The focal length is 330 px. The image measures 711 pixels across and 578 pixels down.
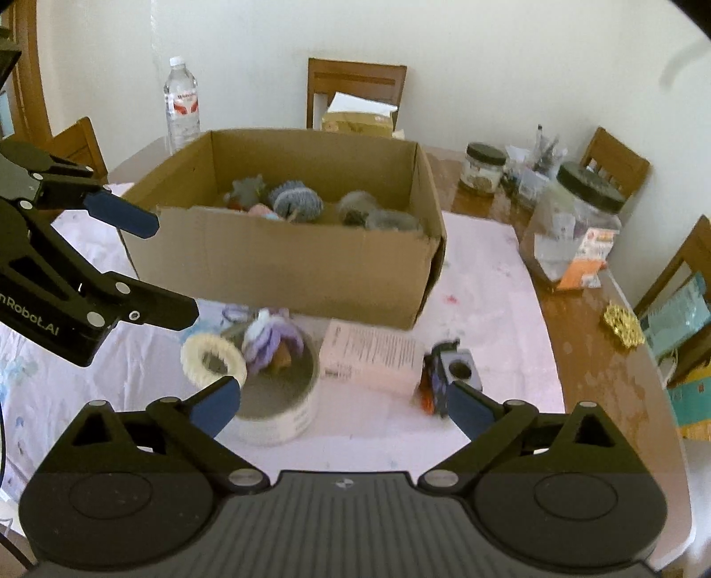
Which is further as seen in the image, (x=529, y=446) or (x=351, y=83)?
(x=351, y=83)

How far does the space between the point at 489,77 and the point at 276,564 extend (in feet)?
4.774

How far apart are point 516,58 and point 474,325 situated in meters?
1.271

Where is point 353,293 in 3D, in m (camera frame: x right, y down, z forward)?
(0.008, -0.009, 0.271)

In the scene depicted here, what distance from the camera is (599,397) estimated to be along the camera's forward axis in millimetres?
254

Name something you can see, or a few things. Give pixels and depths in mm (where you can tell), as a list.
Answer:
- small dark block toy (449, 374)
- pink booklet (371, 356): 244 mm
- cardboard box (285, 267): 258 mm
- gold trinket (622, 327): 308 mm
- water bottle (181, 105)
- round tin (285, 418): 196 mm

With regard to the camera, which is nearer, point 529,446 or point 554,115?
point 529,446

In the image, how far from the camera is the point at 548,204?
1.083ft

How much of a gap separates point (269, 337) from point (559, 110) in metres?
1.507

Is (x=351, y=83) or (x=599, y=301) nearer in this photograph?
(x=599, y=301)

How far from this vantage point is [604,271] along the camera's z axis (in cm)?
40.2

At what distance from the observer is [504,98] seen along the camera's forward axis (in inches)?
40.90

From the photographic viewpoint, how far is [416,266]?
241mm

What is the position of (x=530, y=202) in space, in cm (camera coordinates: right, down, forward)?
(32.3, -17.4, 48.7)

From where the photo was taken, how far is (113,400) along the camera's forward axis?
22.5cm

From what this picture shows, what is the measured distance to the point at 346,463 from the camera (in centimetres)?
21.3

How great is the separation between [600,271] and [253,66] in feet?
4.459

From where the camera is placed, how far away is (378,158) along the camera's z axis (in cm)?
39.0
